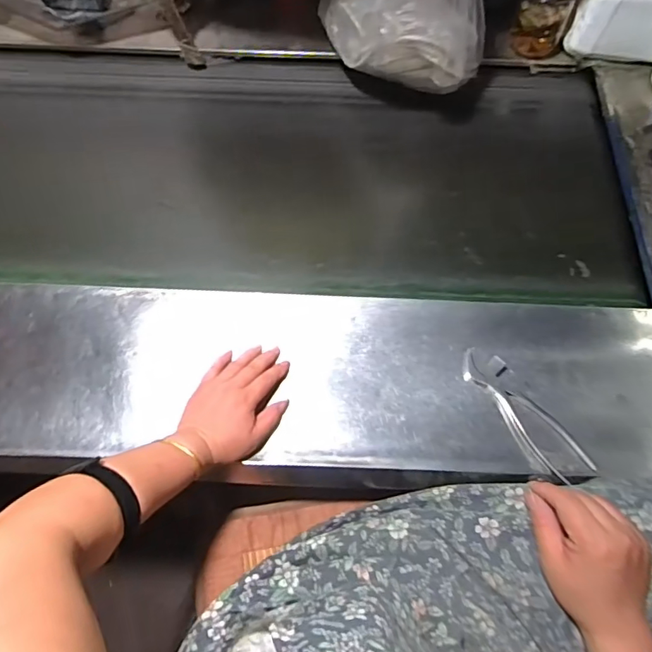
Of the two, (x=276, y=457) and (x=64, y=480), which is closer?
(x=64, y=480)

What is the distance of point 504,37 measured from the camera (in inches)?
36.43

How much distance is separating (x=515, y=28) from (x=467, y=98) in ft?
0.66

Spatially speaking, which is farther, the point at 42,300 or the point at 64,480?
the point at 42,300

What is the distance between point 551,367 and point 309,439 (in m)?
0.33

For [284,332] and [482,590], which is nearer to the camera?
[482,590]

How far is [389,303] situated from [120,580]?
1.06 metres

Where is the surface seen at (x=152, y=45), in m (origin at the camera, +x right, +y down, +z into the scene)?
(-0.313, -0.506, 0.917)

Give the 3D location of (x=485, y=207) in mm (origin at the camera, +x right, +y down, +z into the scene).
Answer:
(252, -188, 794)

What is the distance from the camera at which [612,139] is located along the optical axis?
829mm

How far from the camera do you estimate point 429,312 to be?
66.1cm

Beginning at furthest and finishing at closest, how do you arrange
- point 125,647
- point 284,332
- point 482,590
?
1. point 125,647
2. point 284,332
3. point 482,590

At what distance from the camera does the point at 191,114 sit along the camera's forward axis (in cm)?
84.5

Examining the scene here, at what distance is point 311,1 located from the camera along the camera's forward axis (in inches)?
35.57

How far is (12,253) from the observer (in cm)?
75.2

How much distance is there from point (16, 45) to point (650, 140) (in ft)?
3.65

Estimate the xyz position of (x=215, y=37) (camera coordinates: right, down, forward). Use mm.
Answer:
(-193, -506, 891)

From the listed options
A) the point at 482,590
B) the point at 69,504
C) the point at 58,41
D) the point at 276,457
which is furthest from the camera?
the point at 58,41

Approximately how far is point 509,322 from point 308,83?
1.863ft

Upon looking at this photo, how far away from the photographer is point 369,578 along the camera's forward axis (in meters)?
0.46

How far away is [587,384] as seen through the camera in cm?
64.7

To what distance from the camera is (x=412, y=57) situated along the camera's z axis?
71.8 centimetres

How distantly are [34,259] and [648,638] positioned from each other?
2.808 ft
